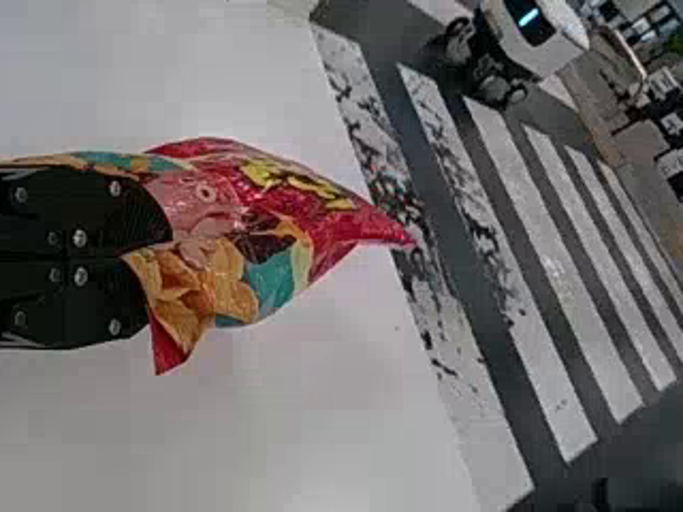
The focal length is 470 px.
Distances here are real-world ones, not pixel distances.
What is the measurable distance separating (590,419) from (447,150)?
1.589 meters

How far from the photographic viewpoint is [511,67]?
3.416m

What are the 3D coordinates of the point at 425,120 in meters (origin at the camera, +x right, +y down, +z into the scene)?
(0.476, -0.773, 2.664)

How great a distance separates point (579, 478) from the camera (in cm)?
205.9

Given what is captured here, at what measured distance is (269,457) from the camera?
0.321 meters

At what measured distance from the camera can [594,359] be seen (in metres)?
2.741

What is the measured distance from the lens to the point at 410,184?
222.1 centimetres

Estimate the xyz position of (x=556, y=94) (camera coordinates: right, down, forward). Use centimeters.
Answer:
(244.9, -184.9, 541.3)

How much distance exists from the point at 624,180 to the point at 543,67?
3.003 metres

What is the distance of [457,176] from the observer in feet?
8.560

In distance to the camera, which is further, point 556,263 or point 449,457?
point 556,263

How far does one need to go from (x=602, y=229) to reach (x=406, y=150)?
8.678 ft

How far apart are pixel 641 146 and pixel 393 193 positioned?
5.034 metres

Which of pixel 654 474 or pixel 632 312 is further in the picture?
pixel 632 312

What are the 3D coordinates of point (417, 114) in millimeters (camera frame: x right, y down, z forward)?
(422, -800, 2629)

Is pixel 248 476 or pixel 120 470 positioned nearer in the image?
pixel 120 470

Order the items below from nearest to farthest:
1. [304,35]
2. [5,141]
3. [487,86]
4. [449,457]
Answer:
1. [5,141]
2. [449,457]
3. [304,35]
4. [487,86]

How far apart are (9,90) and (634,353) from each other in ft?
12.374

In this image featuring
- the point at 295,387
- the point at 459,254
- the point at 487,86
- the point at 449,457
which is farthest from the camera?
the point at 487,86

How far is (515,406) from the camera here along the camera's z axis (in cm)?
197.4

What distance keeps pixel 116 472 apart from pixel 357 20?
2.817 meters

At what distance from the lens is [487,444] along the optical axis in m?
1.736

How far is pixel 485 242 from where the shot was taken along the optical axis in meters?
2.475
